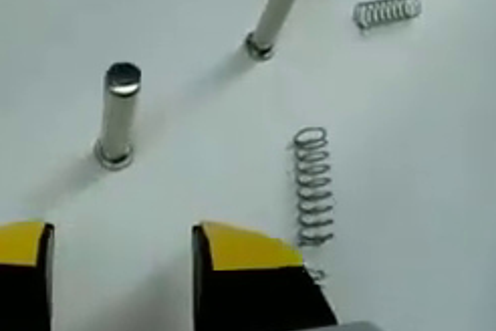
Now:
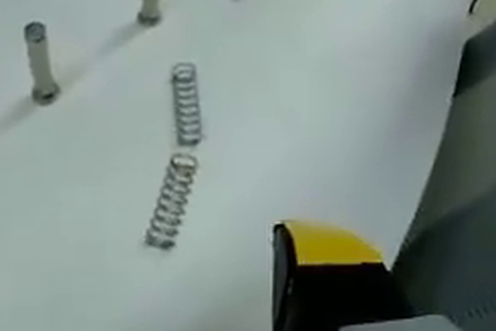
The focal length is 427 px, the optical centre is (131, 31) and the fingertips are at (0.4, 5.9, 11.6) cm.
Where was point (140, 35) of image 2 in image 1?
[246, 70]
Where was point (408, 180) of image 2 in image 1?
out of view
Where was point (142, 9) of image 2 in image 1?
[253, 34]
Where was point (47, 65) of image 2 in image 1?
[130, 118]
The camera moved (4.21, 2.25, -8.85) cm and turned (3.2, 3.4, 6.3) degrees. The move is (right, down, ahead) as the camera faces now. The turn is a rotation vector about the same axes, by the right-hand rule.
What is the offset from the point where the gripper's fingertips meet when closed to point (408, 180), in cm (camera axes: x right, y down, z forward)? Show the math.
Match in image 1: out of view, so can't triangulate
Estimated depth ≈ 21.8 cm
Right of the camera ≈ 17.6 cm
Down from the camera ≈ 9.5 cm
From the fingertips = (right, down, depth) − fingertips = (17.6, 9.5, 21.8) − (0.4, 5.9, 11.6) = (17.2, 3.6, 10.2) cm
Between the fingers? no
